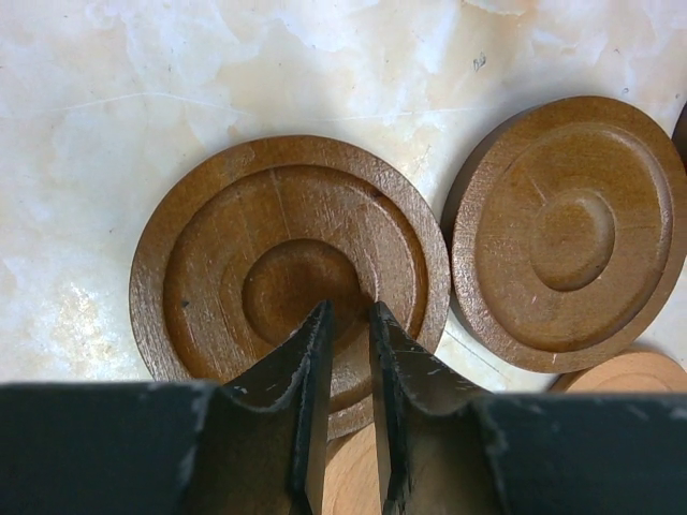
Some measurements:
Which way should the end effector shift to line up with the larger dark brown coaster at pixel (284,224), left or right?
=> left
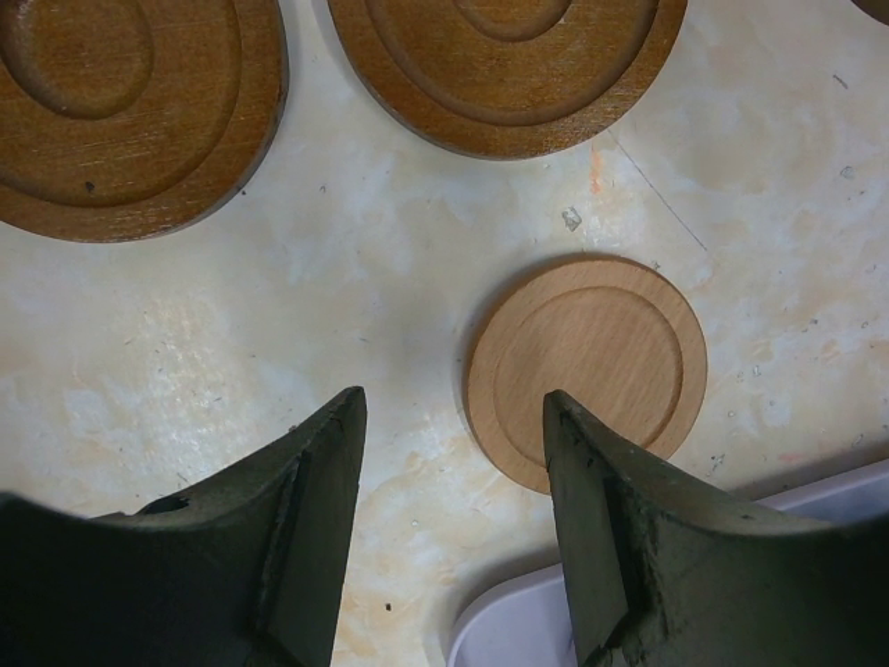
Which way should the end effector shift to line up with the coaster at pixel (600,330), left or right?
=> right
